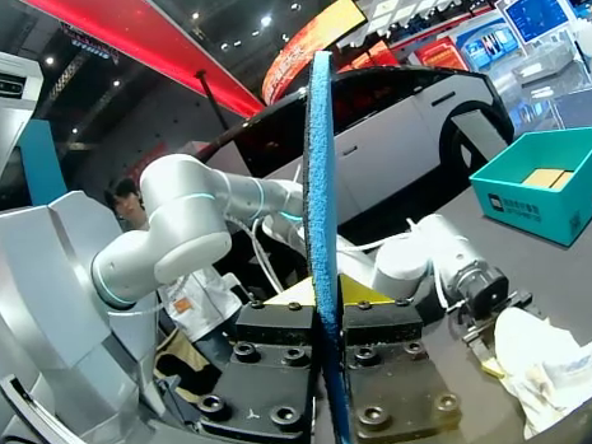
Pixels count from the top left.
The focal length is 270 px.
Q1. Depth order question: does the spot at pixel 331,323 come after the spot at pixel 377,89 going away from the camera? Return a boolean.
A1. false

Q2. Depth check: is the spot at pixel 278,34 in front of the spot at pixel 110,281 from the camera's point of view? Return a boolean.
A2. false

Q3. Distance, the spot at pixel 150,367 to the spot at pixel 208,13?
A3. 6.21 m

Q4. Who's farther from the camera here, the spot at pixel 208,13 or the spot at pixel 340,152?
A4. the spot at pixel 208,13

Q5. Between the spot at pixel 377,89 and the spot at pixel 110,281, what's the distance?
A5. 2.74 m

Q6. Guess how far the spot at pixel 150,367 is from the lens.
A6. 0.48 m

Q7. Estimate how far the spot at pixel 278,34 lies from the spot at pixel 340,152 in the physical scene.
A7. 5.04 m

